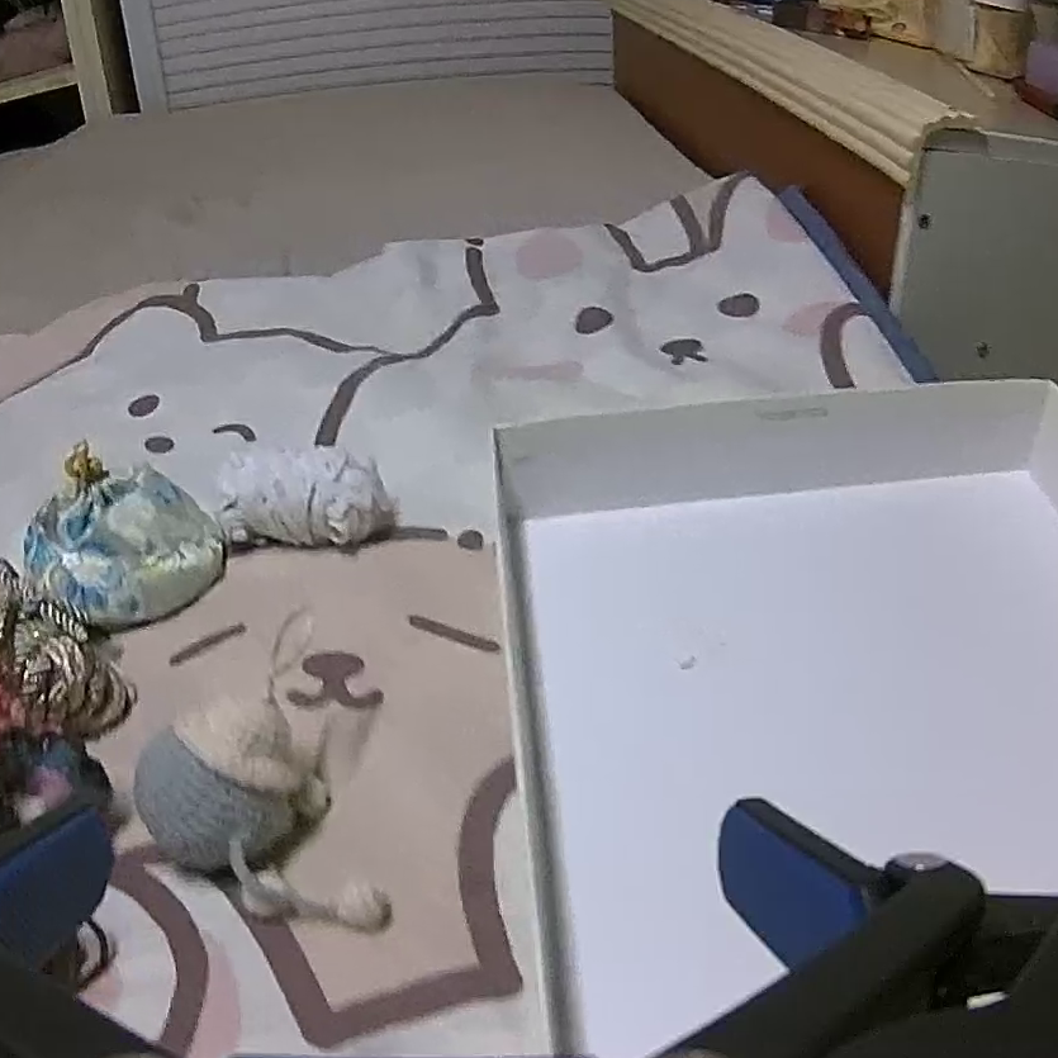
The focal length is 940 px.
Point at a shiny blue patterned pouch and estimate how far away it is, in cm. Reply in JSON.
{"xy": [124, 545], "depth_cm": 39.7}
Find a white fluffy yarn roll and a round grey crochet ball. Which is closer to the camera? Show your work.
White fluffy yarn roll: pixel (308, 494), depth ≈ 39.7 cm
Round grey crochet ball: pixel (232, 792), depth ≈ 28.0 cm
Compare the depths: 28.0 < 39.7
Closer to the camera: round grey crochet ball
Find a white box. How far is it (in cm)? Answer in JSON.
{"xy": [885, 684], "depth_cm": 31.4}
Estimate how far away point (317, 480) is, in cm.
39.9
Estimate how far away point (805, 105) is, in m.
0.517
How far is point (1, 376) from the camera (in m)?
0.586
